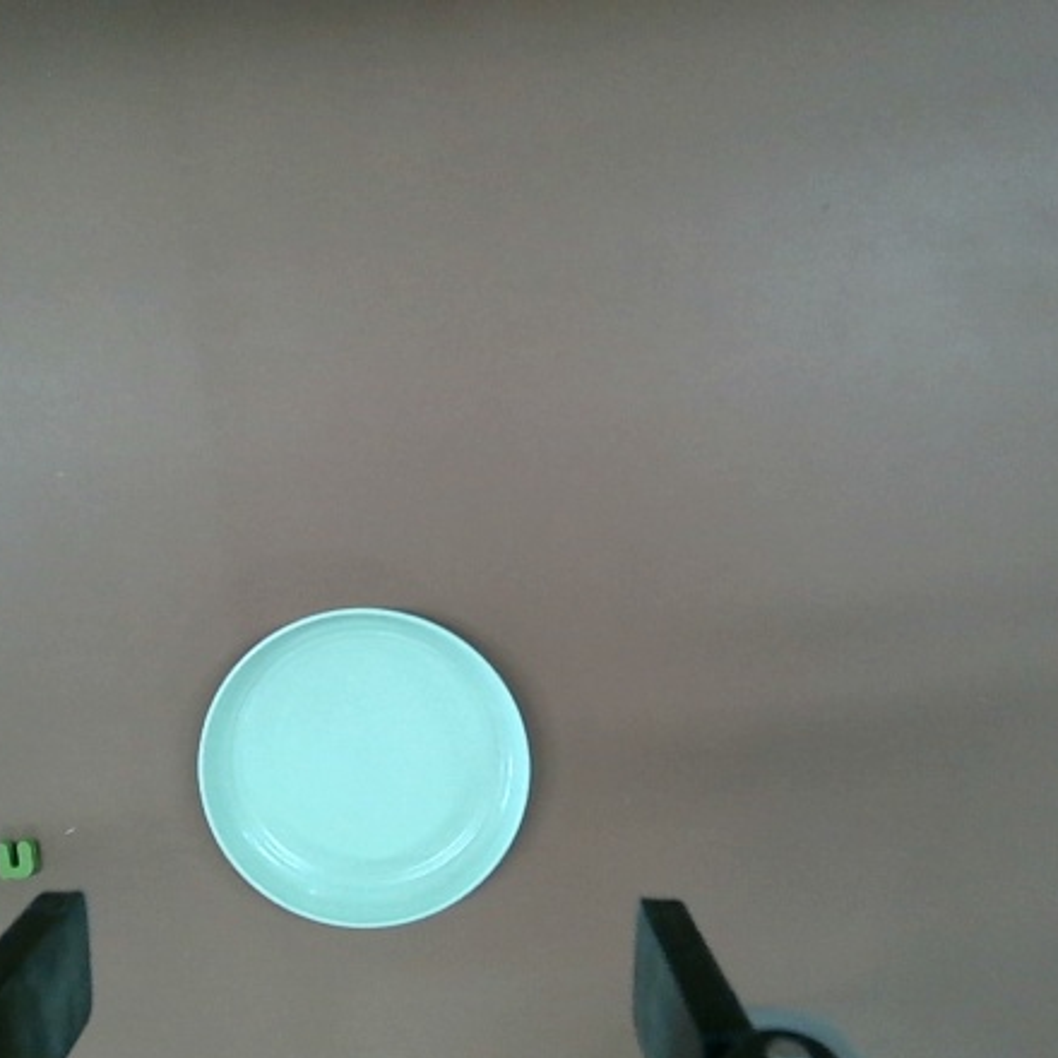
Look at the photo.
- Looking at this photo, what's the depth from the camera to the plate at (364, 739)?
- Approx. 572 millimetres.
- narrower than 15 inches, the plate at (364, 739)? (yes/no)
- Yes.
